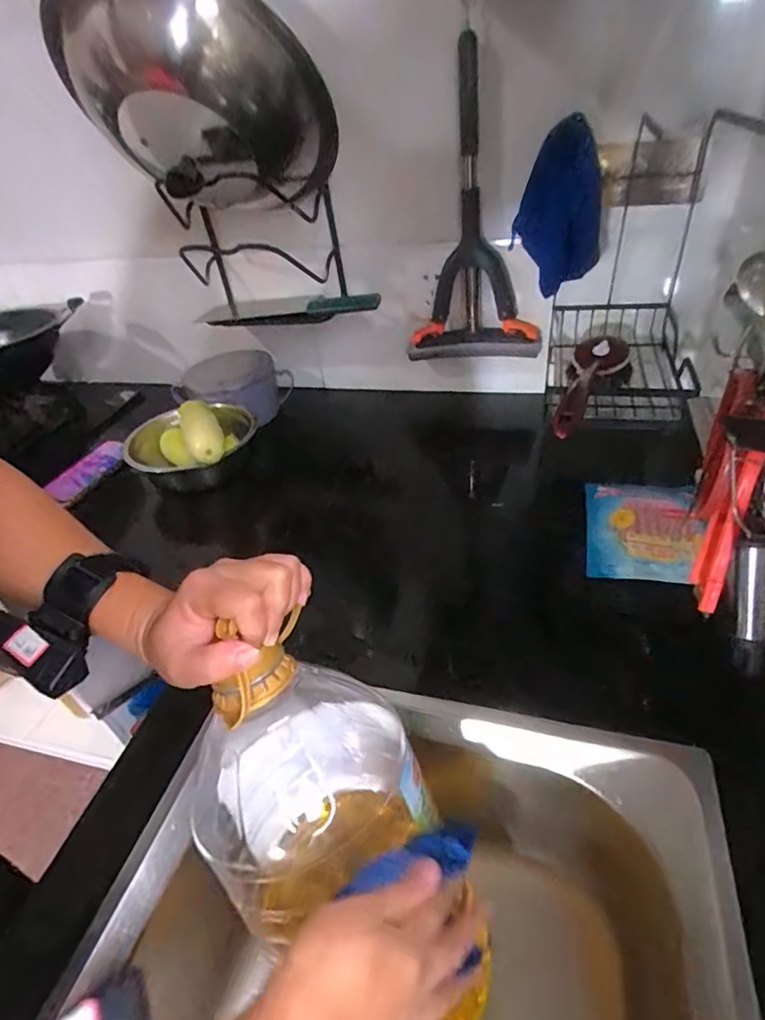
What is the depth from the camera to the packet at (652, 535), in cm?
58.1
